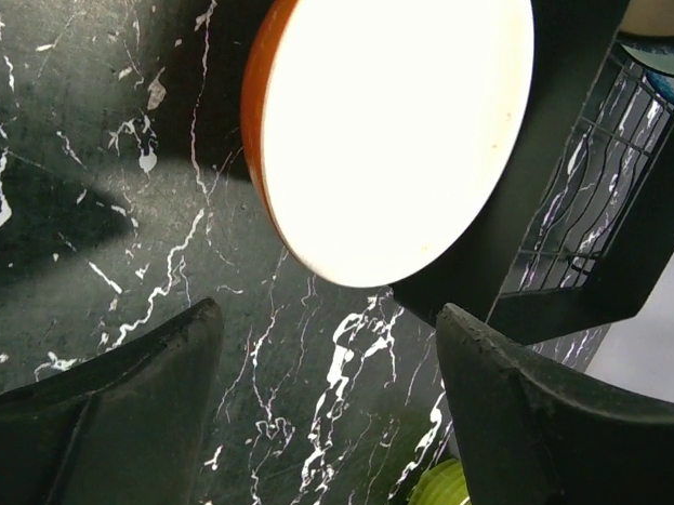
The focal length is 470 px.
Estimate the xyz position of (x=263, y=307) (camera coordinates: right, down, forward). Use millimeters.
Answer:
(-34, 26, 219)

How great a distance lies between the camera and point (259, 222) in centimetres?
19.7

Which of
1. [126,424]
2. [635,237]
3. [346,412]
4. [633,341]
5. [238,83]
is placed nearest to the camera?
[126,424]

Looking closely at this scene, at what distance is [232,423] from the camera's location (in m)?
0.240

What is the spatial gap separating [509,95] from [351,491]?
0.310 meters

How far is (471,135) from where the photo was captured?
18.2 cm

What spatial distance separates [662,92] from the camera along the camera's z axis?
308mm

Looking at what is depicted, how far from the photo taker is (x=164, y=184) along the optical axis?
6.46 inches

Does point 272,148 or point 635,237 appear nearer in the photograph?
point 272,148

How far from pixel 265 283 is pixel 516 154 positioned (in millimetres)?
121

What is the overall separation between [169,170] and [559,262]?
14.74 inches

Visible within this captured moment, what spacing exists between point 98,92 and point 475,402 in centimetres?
13.7

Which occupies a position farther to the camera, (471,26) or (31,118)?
(471,26)

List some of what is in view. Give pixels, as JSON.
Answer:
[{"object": "orange bowl", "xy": [393, 133]}]

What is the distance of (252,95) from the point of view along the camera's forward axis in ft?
0.395

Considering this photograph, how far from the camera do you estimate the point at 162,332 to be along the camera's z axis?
0.113 meters

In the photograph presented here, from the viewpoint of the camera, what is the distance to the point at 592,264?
18.62 inches

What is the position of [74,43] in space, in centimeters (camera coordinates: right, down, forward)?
(-7.4, -5.9, 13.0)
